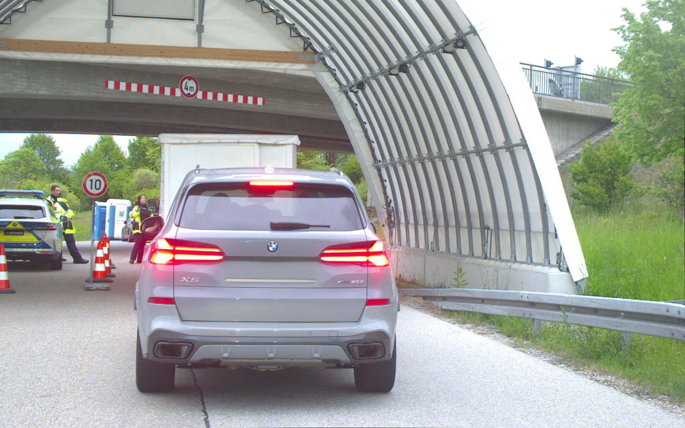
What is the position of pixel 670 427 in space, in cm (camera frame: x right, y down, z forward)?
(228, 149, 843)

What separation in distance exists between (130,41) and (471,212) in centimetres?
858

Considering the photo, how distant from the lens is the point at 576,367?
11623 mm

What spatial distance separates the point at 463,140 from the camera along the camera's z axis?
69.0ft

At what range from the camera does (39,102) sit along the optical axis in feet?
136

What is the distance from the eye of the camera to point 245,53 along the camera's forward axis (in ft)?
85.5

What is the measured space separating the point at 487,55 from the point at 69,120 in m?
32.1

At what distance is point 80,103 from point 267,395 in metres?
34.9

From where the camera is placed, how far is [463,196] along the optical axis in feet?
71.7

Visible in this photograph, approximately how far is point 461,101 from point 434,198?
3.96 meters

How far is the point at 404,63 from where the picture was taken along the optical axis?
22.3 m

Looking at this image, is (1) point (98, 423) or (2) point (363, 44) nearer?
(1) point (98, 423)

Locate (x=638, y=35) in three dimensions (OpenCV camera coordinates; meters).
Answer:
(6.77, -3.94, 27.77)

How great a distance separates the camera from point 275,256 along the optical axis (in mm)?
8592

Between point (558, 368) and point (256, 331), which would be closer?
point (256, 331)

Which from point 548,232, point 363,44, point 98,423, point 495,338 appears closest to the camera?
point 98,423

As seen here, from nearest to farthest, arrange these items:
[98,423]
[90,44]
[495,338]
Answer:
[98,423], [495,338], [90,44]

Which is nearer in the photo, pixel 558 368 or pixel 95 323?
pixel 558 368

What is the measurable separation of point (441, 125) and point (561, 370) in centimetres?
1113

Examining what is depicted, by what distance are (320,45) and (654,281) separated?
12484mm

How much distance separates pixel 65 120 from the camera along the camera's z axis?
156 ft

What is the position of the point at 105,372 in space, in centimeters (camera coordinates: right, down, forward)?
(-201, 139, 1050)

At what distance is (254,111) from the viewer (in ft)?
154
